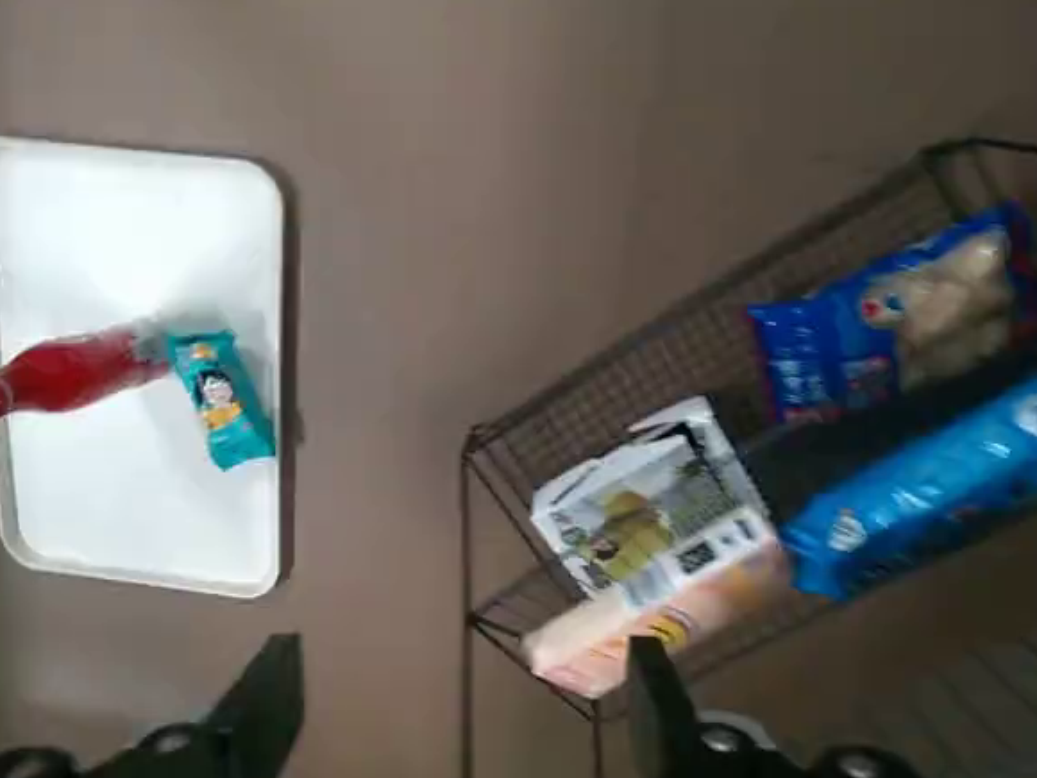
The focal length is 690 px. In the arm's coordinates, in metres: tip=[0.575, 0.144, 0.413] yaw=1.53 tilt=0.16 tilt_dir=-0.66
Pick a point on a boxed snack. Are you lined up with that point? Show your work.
Boxed snack: at (621, 514)
Spot straight below the gripper: (545, 352)
Gap right in the image ≈ 0.060 m
Gap up in the image ≈ -0.112 m
Image right, in the arm's axes = (cos(yaw), sin(yaw)) = (cos(1.53), sin(1.53)) = (0.041, 0.999)
Image up, in the arm's axes = (-sin(yaw), cos(yaw)) = (-0.999, 0.041)
Move = gap right × image right + gap up × image up = 0.060 × (0.041, 0.999) + (-0.112) × (-0.999, 0.041) = (0.114, 0.055) m
New position = tip + move = (0.575, 0.144) + (0.114, 0.055) = (0.689, 0.199) m
Length of the move = √(0.114² + 0.055²) = 0.127 m
Lined up (within 0.02 m)? 0.127 ≥ 0.02, so no
